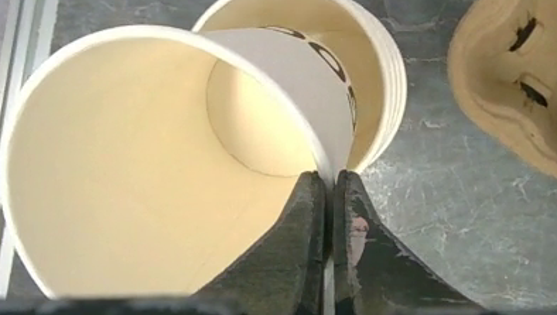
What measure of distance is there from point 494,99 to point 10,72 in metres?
0.386

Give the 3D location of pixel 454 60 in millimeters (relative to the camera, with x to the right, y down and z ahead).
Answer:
(86, -48, 290)

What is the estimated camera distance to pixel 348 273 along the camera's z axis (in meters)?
0.089

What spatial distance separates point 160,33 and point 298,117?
0.036m

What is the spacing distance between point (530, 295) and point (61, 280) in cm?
29.9

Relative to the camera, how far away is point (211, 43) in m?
0.135

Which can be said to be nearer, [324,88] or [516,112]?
[324,88]

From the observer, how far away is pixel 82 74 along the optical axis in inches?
6.20

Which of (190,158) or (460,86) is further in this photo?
(460,86)

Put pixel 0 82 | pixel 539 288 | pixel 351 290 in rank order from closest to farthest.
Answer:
pixel 351 290 < pixel 539 288 < pixel 0 82

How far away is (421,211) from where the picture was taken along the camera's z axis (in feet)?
1.265

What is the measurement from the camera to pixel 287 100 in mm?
132

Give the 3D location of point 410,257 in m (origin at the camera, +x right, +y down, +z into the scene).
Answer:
(0.020, 0.015, 0.093)

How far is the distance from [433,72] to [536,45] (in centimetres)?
7.2

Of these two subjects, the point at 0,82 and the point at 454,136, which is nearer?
the point at 454,136

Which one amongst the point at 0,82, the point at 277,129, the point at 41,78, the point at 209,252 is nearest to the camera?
the point at 41,78

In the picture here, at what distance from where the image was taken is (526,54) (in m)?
0.318

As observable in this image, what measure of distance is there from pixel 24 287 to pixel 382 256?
45.8cm

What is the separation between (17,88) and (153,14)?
13.9cm

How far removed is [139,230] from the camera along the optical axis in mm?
190

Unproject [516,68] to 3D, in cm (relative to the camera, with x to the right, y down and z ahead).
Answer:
(13.0, -4.9, 32.1)

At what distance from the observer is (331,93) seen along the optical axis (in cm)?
17.6

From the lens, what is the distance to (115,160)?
0.618ft
